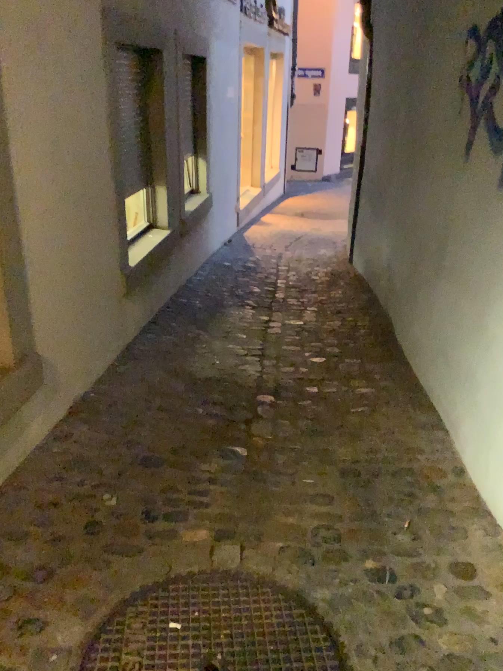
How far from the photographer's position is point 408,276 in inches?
141

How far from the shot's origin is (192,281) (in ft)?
16.1

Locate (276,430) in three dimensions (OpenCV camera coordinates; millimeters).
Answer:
(112, 427, 2675)

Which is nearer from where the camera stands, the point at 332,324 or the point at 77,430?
the point at 77,430

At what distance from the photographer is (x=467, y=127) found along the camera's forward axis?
102 inches

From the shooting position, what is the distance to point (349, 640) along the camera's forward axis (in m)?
1.64

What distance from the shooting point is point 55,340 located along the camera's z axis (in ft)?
8.25

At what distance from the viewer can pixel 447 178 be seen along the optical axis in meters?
2.91

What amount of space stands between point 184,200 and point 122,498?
3003mm

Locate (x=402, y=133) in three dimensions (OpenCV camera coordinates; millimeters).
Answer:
(1031, -1377, 4015)

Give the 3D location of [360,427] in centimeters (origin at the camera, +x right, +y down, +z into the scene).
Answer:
(50, 42, 270)

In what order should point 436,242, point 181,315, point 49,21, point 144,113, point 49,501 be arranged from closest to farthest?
point 49,501
point 49,21
point 436,242
point 144,113
point 181,315

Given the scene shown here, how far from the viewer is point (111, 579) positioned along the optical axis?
1.81 meters

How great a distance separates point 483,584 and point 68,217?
2.10 metres

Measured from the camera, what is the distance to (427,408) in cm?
287

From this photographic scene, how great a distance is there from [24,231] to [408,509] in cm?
173

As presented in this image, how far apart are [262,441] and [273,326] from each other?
148 cm

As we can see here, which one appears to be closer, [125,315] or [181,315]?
[125,315]

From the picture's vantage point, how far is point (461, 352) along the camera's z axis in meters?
2.52

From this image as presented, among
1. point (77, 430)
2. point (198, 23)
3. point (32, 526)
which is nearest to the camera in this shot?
point (32, 526)

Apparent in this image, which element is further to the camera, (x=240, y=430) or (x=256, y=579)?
(x=240, y=430)

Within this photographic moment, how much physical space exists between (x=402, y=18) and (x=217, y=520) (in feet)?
11.7

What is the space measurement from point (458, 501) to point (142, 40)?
291cm
